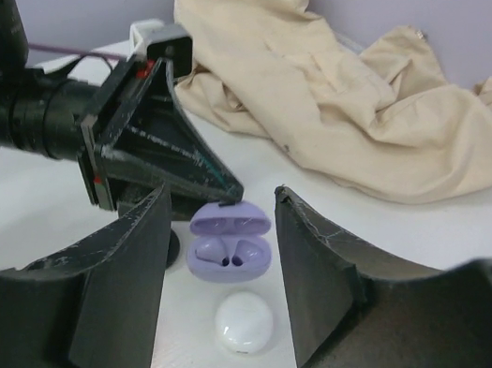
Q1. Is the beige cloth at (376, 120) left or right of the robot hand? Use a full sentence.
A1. Compared with the jaws, the beige cloth at (376, 120) is off to the right.

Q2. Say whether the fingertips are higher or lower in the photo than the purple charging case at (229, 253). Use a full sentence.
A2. In the photo, the fingertips appear higher than the purple charging case at (229, 253).

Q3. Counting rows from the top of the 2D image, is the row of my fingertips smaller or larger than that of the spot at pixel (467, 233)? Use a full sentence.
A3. The row number is smaller for the fingertips.

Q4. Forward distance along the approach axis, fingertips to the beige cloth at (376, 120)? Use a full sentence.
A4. Along where the gripper points, the separation between its tips and the beige cloth at (376, 120) is 222 mm.

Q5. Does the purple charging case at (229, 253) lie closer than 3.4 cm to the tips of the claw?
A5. no

